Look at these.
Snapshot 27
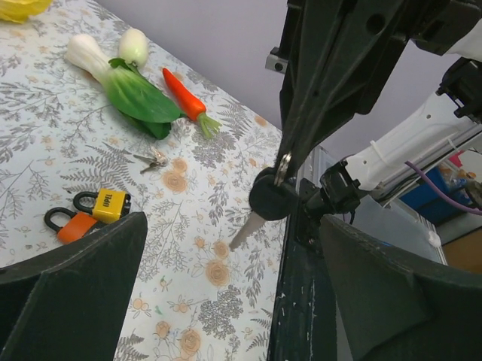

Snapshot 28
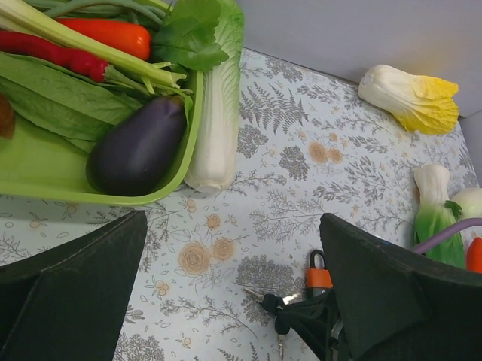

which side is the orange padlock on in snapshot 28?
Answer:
right
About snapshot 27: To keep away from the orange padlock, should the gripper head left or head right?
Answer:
right
